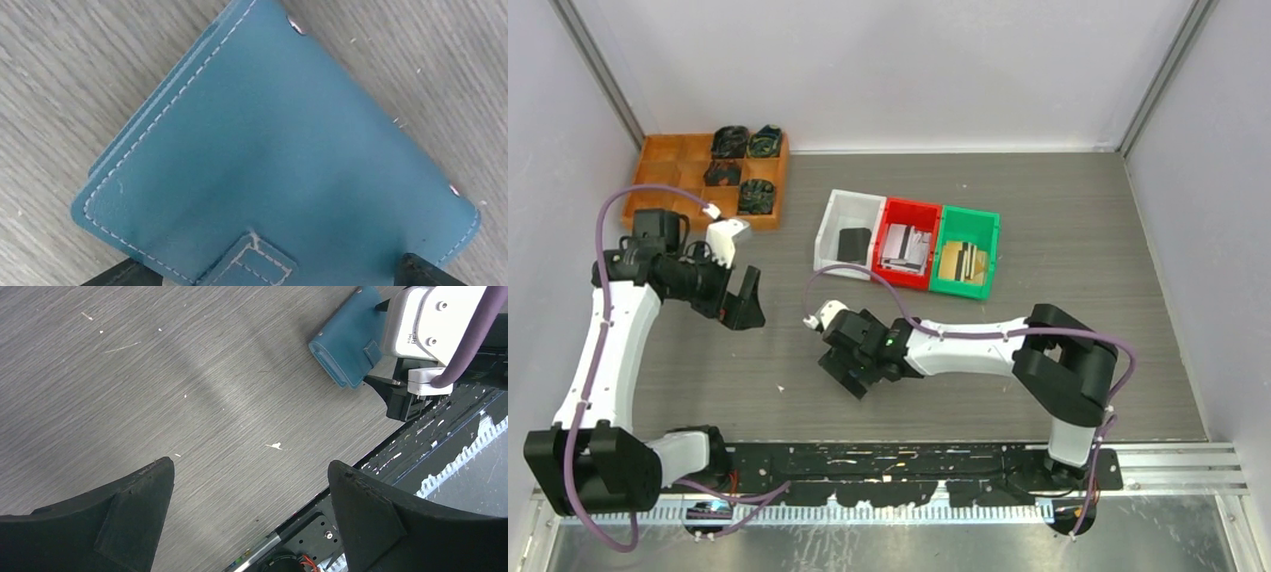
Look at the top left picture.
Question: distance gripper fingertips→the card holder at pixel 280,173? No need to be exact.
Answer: 4 centimetres.

